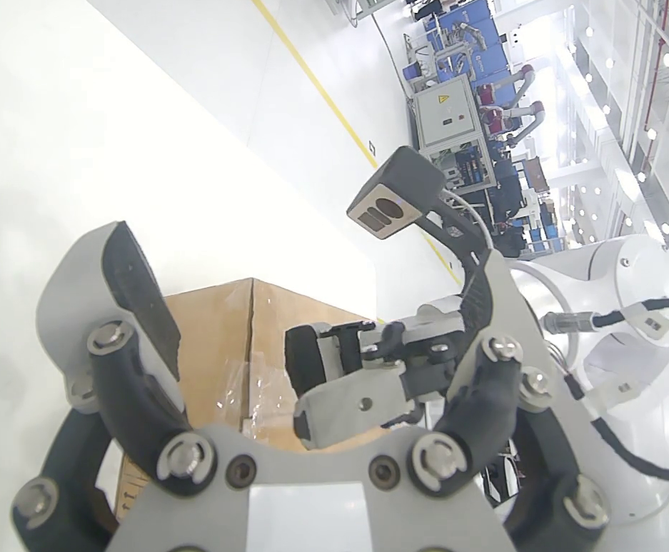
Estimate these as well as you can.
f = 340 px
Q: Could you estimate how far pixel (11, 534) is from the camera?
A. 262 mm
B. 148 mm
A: A
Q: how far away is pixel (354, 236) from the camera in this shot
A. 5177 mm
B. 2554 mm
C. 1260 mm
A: B
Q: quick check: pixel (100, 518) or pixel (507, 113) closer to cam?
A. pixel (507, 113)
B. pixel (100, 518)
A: B
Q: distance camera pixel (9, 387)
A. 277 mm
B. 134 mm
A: A
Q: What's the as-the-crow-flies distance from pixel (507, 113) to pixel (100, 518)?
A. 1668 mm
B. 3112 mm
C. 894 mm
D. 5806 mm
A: D
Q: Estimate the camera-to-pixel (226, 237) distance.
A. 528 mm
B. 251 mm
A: A
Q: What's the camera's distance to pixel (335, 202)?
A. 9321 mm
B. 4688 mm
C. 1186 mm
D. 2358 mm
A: D
